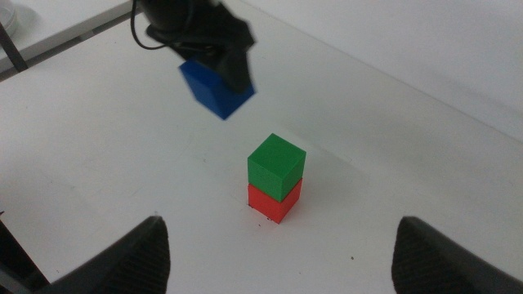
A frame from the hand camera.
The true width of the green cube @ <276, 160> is 2.6 in.
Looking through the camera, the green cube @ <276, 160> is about 16.3 in away.
